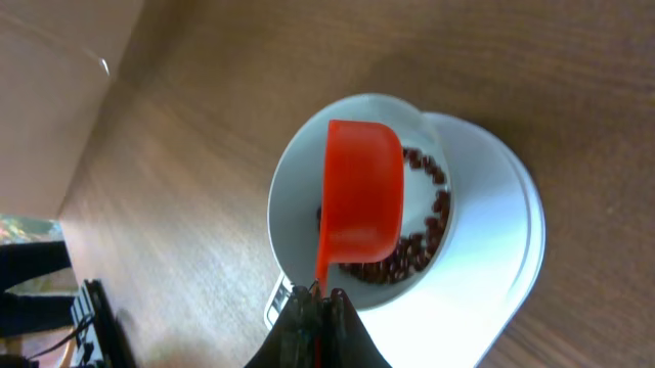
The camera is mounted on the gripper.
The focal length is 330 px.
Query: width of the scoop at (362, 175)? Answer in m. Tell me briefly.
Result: I'd estimate 0.031 meters.
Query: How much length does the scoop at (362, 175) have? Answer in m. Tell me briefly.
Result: around 0.057 meters
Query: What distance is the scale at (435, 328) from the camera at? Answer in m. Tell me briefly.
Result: Around 0.189 meters.
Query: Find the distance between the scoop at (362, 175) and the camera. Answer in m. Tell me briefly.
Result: Looks like 0.125 meters.
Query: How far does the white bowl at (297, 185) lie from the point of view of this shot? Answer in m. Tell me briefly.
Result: Roughly 0.230 meters from the viewpoint.
